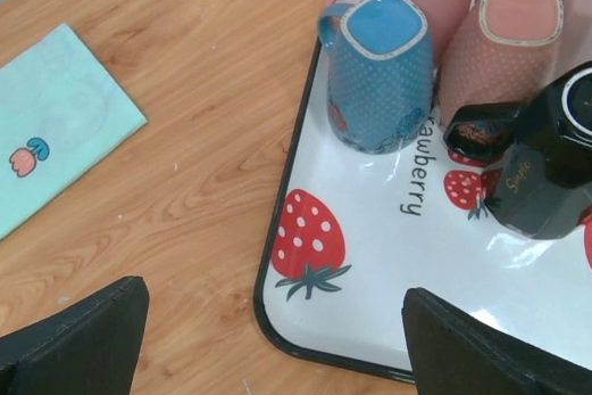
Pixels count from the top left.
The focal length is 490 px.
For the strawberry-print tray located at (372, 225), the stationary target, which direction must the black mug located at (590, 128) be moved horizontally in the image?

left

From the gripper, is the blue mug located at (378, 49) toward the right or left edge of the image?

right

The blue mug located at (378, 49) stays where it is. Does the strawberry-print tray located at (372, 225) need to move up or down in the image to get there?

up

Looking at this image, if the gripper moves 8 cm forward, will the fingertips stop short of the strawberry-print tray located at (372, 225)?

Yes

